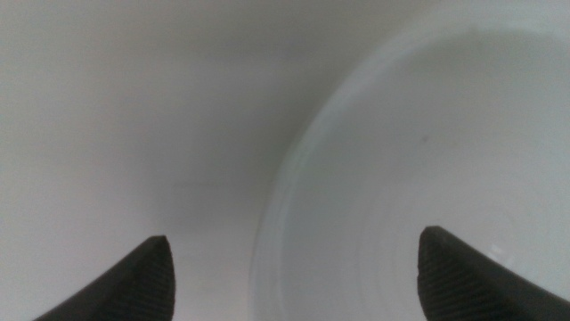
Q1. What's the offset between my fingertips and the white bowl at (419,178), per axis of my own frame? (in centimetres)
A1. right: 4.6, up: 1.2 and forward: 3.8

